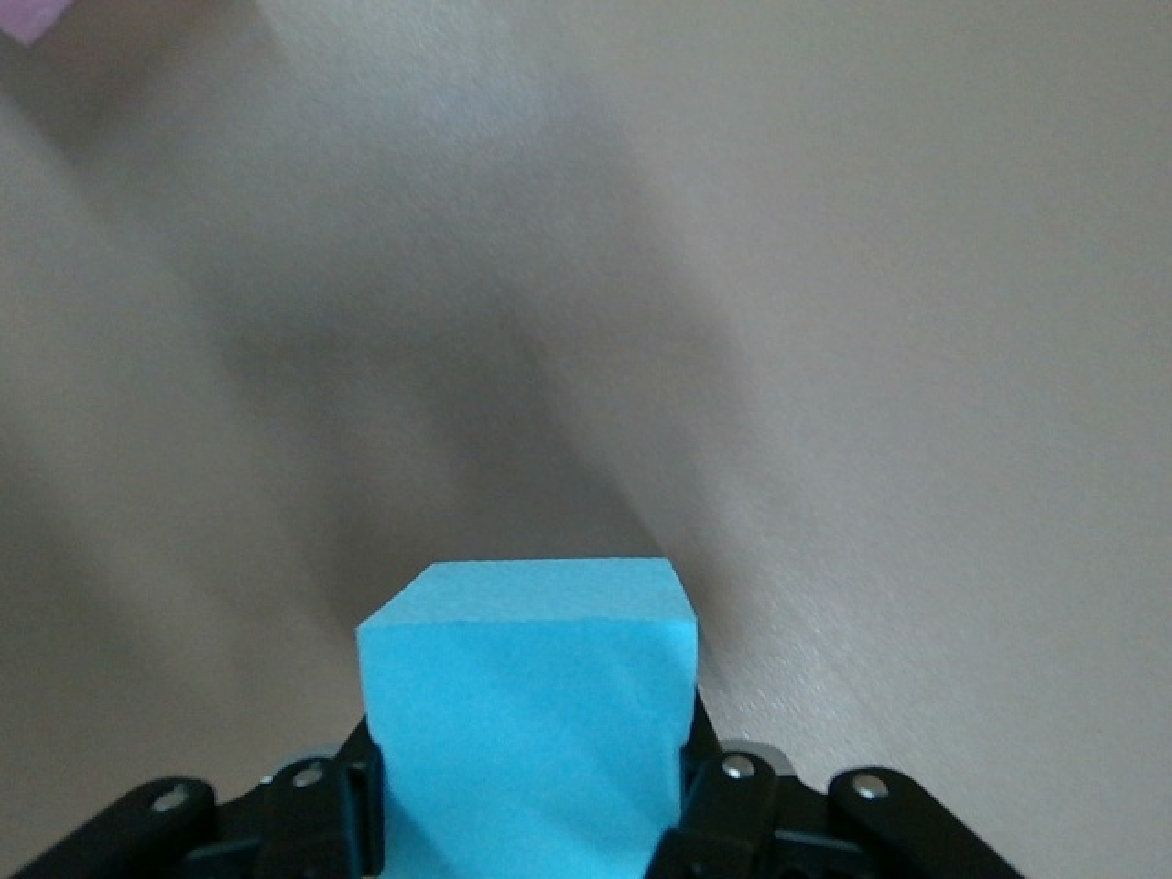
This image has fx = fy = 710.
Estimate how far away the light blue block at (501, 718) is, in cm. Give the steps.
Real size: about 5.5 cm
Opposite edges: (368, 718), (691, 718)
Size in the image = 691 - 368 = 323 px
Distance = focal length * real size / size in the image = 710 * 5.5 / 323 = 12.1 cm
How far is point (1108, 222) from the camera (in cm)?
17.3
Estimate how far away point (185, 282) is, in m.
0.18
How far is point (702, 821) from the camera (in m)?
0.10
